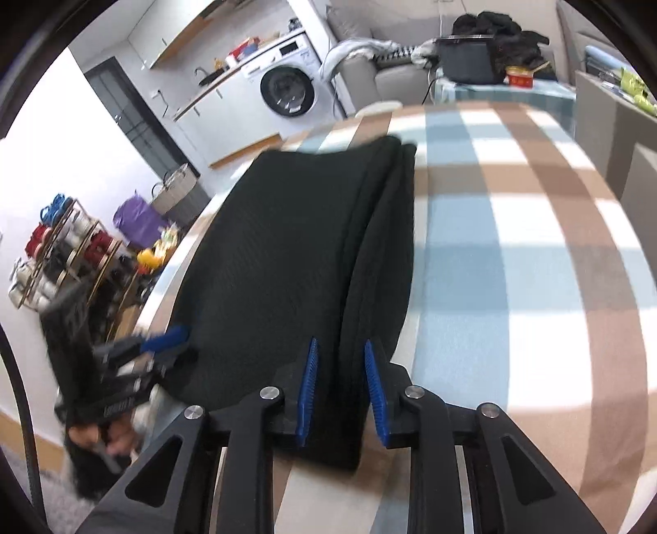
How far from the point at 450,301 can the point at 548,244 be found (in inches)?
4.46

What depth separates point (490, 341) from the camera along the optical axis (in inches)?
5.86

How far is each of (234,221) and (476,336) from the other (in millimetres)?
244

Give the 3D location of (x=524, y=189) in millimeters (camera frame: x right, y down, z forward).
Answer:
(203, -102, 206)

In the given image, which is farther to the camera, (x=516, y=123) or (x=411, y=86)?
(x=411, y=86)

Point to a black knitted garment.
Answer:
[288, 263]

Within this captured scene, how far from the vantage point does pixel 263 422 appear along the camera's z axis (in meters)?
0.066

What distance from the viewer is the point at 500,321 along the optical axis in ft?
0.503

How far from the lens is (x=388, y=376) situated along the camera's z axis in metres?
0.092

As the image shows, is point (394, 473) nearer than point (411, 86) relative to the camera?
Yes

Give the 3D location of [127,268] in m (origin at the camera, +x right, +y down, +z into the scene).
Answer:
(-1.512, -0.111, 1.327)

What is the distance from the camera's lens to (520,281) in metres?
0.161

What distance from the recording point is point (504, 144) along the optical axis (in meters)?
0.260

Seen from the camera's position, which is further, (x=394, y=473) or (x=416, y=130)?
(x=416, y=130)

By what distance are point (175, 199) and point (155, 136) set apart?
68.88 inches

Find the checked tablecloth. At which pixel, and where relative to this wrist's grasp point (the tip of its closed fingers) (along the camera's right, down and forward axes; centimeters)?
(513, 254), offset (14.7, -6.1, 4.7)

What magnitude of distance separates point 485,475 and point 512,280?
0.162 meters

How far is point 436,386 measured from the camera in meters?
0.147

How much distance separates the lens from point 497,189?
22.1 cm
